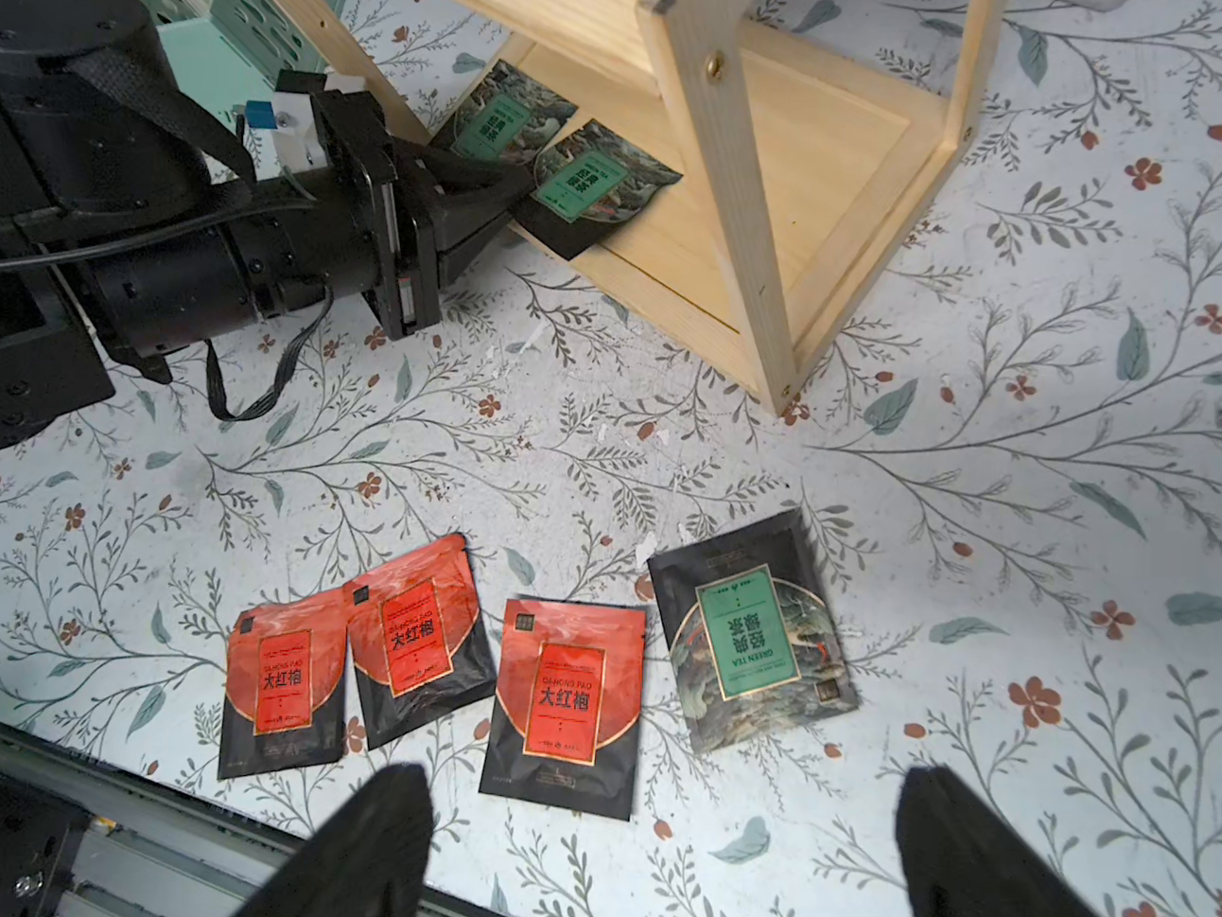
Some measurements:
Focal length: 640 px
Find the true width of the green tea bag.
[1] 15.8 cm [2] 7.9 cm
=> 2
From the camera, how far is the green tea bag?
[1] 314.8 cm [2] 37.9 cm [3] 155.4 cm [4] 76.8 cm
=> 2
